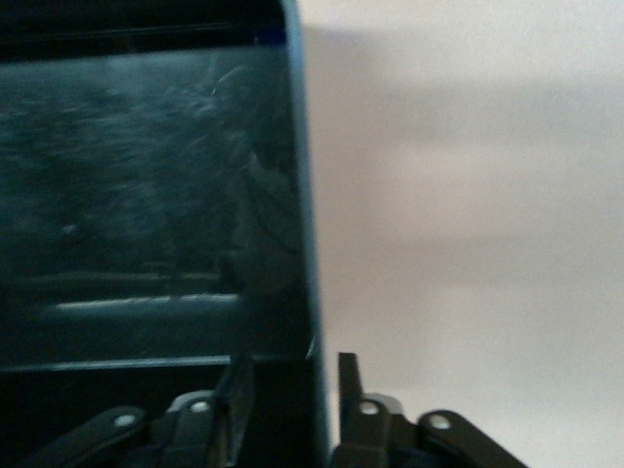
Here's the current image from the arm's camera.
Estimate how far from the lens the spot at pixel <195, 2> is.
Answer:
About 152 millimetres.
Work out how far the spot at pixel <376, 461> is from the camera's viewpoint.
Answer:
About 90 millimetres.
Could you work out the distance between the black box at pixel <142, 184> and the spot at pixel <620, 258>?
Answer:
About 295 millimetres.
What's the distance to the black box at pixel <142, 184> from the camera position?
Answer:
About 237 millimetres.
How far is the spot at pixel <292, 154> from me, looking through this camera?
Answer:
About 229 millimetres.
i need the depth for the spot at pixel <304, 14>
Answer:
About 201 millimetres.
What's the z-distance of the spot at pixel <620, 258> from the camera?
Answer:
About 249 millimetres.
